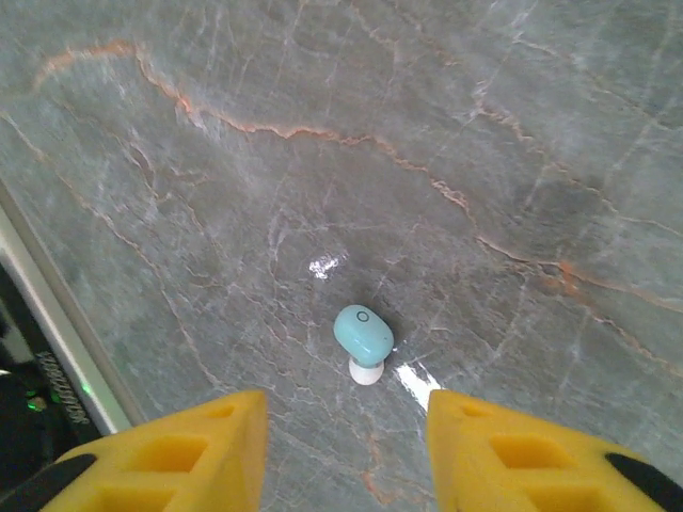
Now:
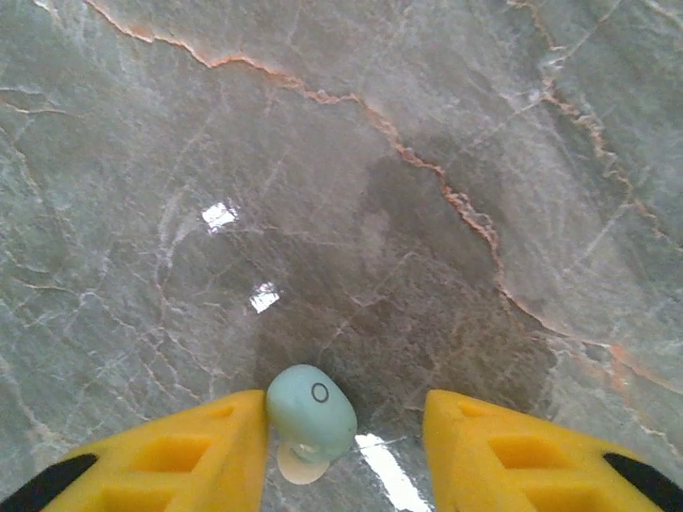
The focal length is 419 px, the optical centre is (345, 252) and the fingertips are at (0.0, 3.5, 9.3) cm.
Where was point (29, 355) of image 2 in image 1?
[202, 331]
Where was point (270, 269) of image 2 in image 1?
[334, 250]
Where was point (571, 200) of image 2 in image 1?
[510, 171]
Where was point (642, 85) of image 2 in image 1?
[537, 92]
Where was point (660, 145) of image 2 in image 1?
[558, 125]
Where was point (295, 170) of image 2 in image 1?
[341, 187]
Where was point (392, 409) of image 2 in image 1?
[422, 331]
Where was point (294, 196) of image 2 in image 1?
[342, 203]
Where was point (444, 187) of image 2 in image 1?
[429, 179]
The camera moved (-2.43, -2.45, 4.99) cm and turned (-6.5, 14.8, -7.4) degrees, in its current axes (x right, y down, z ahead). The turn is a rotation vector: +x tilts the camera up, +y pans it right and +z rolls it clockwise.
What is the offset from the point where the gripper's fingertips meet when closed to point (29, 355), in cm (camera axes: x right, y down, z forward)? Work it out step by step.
Same point in image 1: (202, 331)
Lens distortion: small
With the camera's turn undone = (202, 331) rotated by (6.5, -14.8, 7.4) degrees = (62, 261)
Shift in y = 261 - 355 = -94 px
Pixels from centre = 261 - 252 = 9 px
Depth = (focal length × move down - pixels from centre × move ahead) / shift = (419 × (-2.45) - 9 × 4.99) / (-94) = (-1026.55 - 44.91) / (-94) = -1071.46 / (-94) = 11.4 cm
Right of the camera = (x - centre x) × depth / focal length = (29 - 345) × 11.4 / 419 = -8.6 cm
Down from the camera = (y - centre y) × depth / focal length = (355 - 252) × 11.4 / 419 = 2.8 cm
From the fingertips = (right, down, depth) - fingertips = (-8.6, 2.8, 11.4) - (0.0, 3.5, 9.3) = (-8.6, -0.7, 2.1) cm
Is that point where the fingertips would close? no
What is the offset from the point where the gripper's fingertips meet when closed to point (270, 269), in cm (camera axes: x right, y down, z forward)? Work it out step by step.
Same point in image 1: (334, 250)
Lens distortion: small
With the camera's turn undone = (334, 250) rotated by (6.5, -14.8, 7.4) degrees = (226, 192)
Shift in y = 192 - 269 = -77 px
Pixels from centre = 192 - 252 = -60 px
Depth = (focal length × move down - pixels from centre × move ahead) / shift = (419 × (-2.45) - (-60) × 4.99) / (-77) = (-1026.55 - (-299.4)) / (-77) = -727.15 / (-77) = 9.4 cm
Right of the camera = (x - centre x) × depth / focal length = (270 - 345) × 9.4 / 419 = -1.7 cm
Down from the camera = (y - centre y) × depth / focal length = (269 - 252) × 9.4 / 419 = 0.4 cm
From the fingertips = (right, down, depth) - fingertips = (-1.7, 0.4, 9.4) - (0.0, 3.5, 9.3) = (-1.7, -3.1, 0.1) cm
Is that point where the fingertips would close? no
